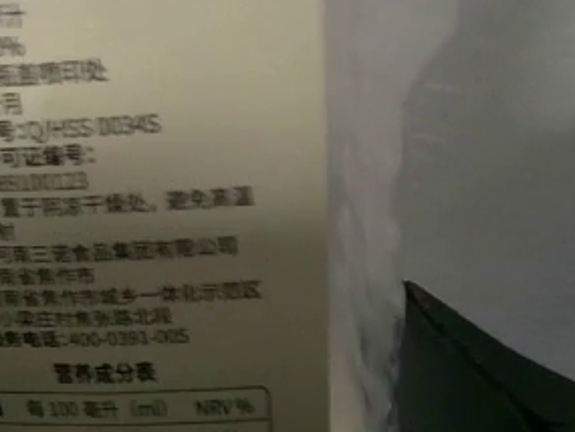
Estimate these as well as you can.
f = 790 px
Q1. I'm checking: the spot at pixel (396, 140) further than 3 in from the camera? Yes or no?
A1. Yes

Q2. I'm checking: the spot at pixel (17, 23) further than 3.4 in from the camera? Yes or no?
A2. No

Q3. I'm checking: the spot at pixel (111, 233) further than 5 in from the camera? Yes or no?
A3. No

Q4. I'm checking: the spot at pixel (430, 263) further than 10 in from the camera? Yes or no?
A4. No

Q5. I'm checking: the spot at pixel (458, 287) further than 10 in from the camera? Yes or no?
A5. No

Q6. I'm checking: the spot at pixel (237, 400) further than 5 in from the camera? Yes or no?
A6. No

